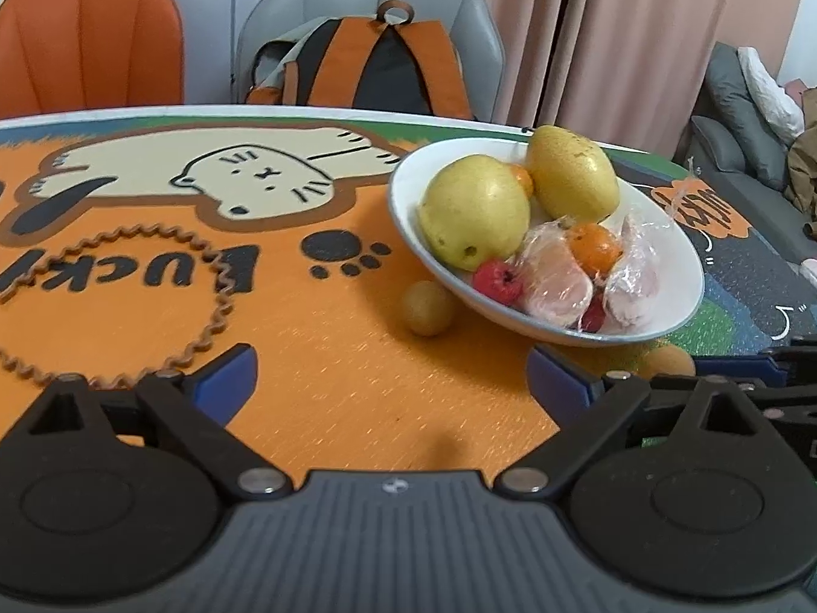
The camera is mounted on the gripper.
Q: I'm about to grab the small brown round fruit @ column 426, row 304. How wide is it?
(1) 0.8 centimeters
(2) 2.5 centimeters
(3) 1.4 centimeters
A: 2
Q: The small orange @ column 594, row 246 and the white plate @ column 681, row 271: distance?
(1) 20.3 centimeters
(2) 7.0 centimeters
(3) 34.6 centimeters
(4) 11.9 centimeters
A: 2
Q: So how far away from us is the small brown round fruit @ column 426, row 304 in this picture?
(1) 21.2 centimeters
(2) 12.7 centimeters
A: 1
Q: What is the distance between the camera and the white plate?
(1) 13.9 centimeters
(2) 24.0 centimeters
(3) 4.7 centimeters
(4) 8.1 centimeters
A: 2
